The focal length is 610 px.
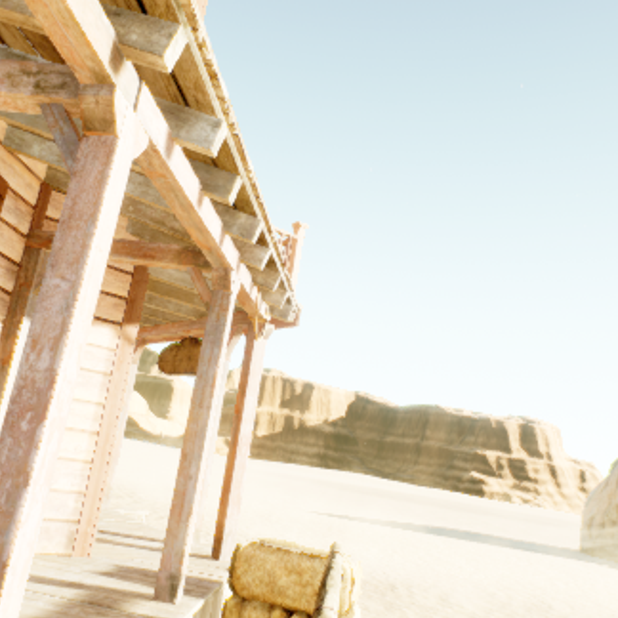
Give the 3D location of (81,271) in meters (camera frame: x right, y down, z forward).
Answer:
(-0.94, -0.15, 2.42)

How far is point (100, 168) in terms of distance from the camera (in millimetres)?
2534

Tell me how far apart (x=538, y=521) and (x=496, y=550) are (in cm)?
3071

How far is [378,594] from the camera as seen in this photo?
339 inches

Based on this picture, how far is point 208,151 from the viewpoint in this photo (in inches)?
125

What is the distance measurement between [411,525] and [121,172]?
70.2 feet

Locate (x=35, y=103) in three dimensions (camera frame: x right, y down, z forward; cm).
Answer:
(-129, -96, 273)

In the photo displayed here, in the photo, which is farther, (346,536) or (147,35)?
(346,536)

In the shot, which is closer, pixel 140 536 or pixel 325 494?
pixel 140 536

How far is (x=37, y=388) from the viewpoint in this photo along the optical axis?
2299mm

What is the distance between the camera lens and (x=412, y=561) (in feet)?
41.2

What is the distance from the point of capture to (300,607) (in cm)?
501

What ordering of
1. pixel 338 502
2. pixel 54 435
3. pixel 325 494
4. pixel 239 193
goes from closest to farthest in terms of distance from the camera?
pixel 54 435
pixel 239 193
pixel 338 502
pixel 325 494

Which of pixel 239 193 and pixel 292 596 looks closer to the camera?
pixel 239 193

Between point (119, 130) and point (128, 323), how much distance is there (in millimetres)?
3715

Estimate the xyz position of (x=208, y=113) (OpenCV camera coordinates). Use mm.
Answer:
(-543, -1039, 3169)

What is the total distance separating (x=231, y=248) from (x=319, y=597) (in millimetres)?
2781

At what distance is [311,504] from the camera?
24188mm

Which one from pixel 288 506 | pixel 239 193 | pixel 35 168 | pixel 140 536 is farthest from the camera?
pixel 288 506

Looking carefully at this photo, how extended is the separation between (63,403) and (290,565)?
10.9ft

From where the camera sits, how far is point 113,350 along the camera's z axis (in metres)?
5.91

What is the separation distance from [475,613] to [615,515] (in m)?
15.7

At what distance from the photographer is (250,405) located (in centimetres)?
697
